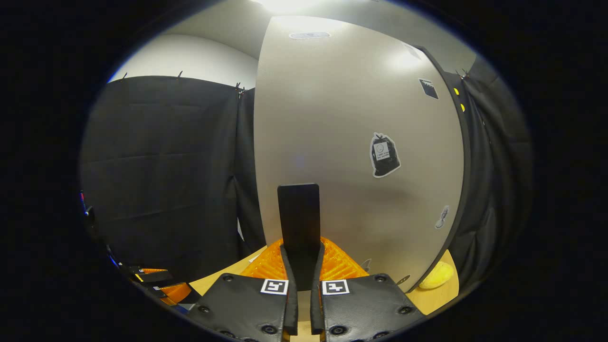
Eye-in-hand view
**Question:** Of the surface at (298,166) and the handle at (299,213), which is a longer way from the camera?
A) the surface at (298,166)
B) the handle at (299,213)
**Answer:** A)

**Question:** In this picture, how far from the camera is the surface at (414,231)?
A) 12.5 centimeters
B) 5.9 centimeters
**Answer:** A)

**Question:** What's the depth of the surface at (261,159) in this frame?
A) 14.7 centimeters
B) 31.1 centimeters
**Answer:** A)

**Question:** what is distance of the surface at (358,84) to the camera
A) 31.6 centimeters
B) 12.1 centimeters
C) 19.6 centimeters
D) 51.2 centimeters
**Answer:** B)

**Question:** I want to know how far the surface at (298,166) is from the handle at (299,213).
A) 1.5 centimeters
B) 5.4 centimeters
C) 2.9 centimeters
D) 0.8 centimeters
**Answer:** B)

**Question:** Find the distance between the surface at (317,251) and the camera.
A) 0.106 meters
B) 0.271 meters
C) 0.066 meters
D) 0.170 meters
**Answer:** A)

